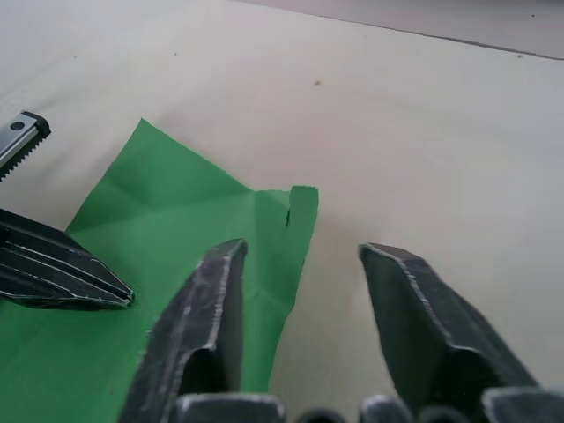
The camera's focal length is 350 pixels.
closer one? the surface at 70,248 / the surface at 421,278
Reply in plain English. Looking at the surface at 70,248 and the surface at 421,278, the camera sits closer to the surface at 421,278.
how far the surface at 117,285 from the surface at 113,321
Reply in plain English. Taking depth into account, the surface at 117,285 and the surface at 113,321 are 0.7 inches apart.
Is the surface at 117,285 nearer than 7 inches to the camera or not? yes
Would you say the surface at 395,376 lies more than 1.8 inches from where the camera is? yes
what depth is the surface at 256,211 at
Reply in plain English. The range from the camera to the surface at 256,211 is 6.0 inches.
